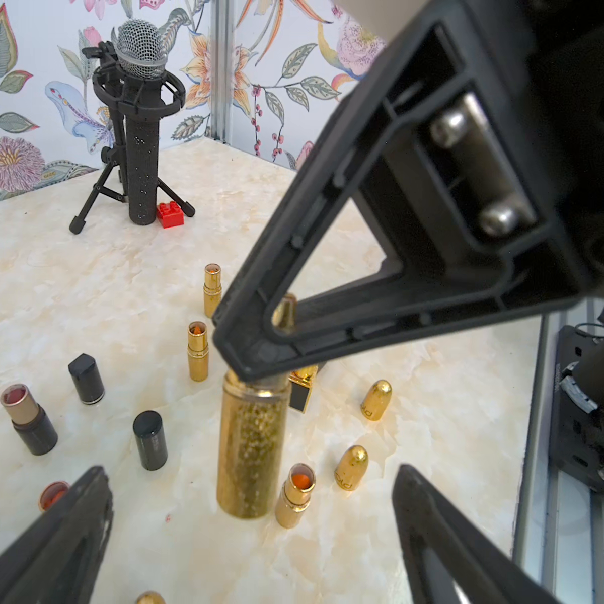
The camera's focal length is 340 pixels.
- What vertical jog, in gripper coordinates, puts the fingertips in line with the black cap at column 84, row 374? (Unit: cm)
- Down by 8.9 centimeters.
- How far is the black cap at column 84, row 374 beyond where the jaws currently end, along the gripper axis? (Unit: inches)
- 6.0 inches.
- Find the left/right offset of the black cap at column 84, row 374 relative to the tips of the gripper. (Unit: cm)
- Left by 13.5 centimeters.
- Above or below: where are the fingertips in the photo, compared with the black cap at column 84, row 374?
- Below.
